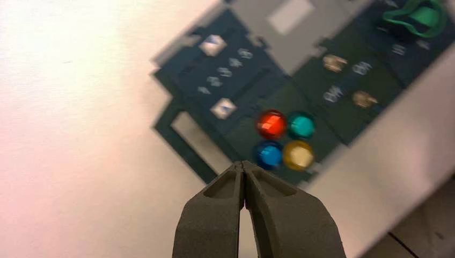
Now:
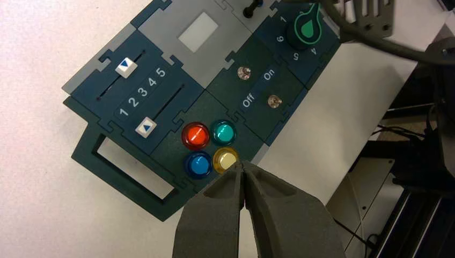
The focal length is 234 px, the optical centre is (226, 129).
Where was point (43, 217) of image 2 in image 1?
[119, 175]
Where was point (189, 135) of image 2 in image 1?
[264, 123]
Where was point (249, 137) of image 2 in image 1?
[327, 134]
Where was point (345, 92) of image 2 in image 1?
[447, 98]
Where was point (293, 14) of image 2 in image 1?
[402, 0]
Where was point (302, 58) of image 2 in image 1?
[408, 53]
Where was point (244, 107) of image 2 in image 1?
[326, 101]
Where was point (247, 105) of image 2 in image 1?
[329, 98]
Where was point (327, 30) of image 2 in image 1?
[449, 20]
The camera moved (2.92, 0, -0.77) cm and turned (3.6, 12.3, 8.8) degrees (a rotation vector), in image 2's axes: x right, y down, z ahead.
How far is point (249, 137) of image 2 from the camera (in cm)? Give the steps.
Same point in image 1: (327, 134)
Lens distortion: small
With the camera's turn undone = (327, 134) rotated by (-3.6, -12.3, -8.8) degrees = (273, 137)
Disparity in x = 273 − 249 = 24 px
Pixels from centre = 273 − 226 = 47 px
Depth = (focal length × move right − pixels from centre × move ahead) / disparity = (234 × 2.92 − 47 × (-0.77)) / 24 = (683.28 − (-36.19)) / 24 = 719.47 / 24 = 30.0 cm
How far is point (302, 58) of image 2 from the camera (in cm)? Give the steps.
Same point in image 1: (408, 53)
Lens distortion: small
With the camera's turn undone = (408, 53) rotated by (-3.6, -12.3, -8.8) degrees = (325, 57)
Disparity in x = 325 − 302 = 23 px
Pixels from centre = 325 − 226 = 99 px
Depth = (focal length × move right − pixels from centre × move ahead) / disparity = (234 × 2.92 − 99 × (-0.77)) / 23 = (683.28 − (-76.23)) / 23 = 759.51 / 23 = 33.0 cm
